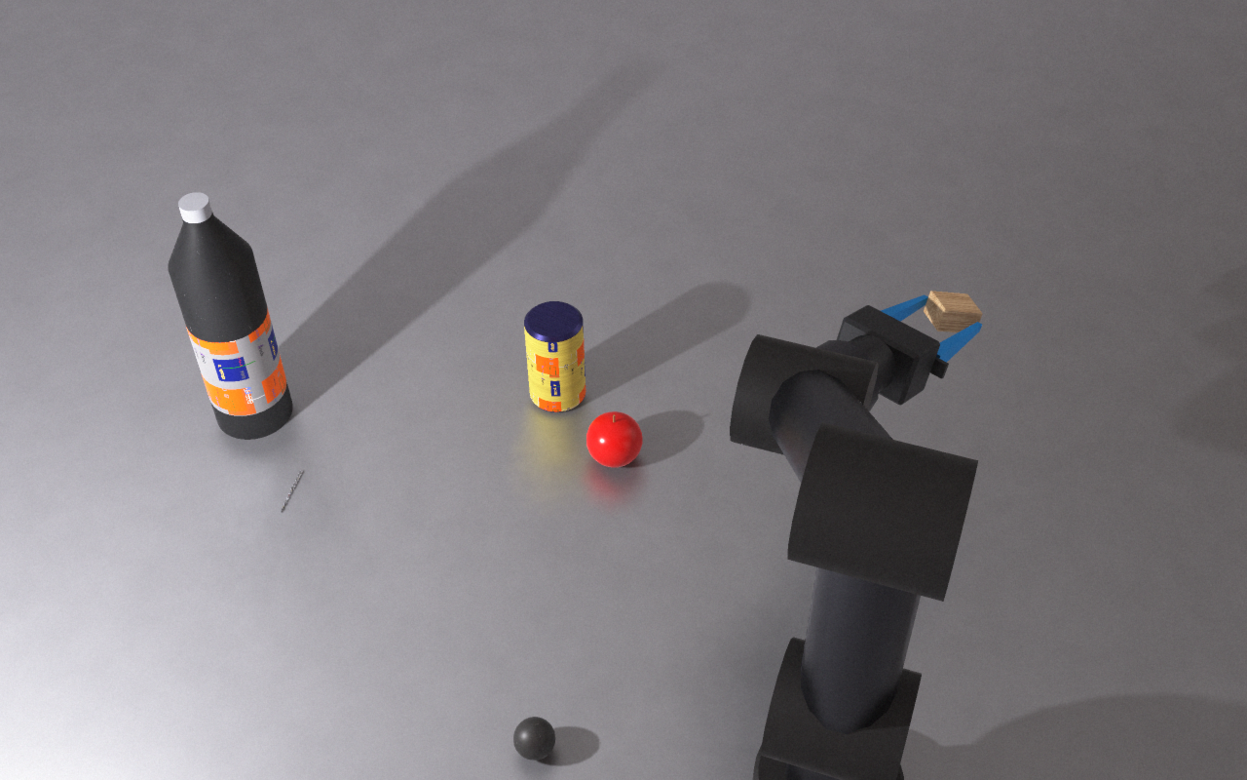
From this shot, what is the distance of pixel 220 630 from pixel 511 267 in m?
0.614

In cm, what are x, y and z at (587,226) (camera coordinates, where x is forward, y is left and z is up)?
(186.7, 4.7, 21.7)

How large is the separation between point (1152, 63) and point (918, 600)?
1.370m

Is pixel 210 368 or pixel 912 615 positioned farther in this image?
pixel 210 368

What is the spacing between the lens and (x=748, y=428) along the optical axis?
1271mm

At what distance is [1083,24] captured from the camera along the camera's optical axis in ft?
7.198

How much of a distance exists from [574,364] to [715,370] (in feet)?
0.626

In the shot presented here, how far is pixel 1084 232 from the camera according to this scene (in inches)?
72.83

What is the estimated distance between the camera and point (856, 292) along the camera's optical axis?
1.773 meters

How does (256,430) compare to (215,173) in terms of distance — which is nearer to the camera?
(256,430)

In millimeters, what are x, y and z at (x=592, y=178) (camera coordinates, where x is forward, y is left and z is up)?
(1938, 42, 291)

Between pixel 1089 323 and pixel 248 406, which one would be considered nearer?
pixel 248 406

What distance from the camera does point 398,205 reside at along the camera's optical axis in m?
1.902

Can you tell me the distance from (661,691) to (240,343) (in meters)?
0.581

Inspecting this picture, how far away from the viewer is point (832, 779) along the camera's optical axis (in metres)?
1.201

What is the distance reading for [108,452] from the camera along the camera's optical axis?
1599mm

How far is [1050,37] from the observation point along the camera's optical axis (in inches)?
85.44

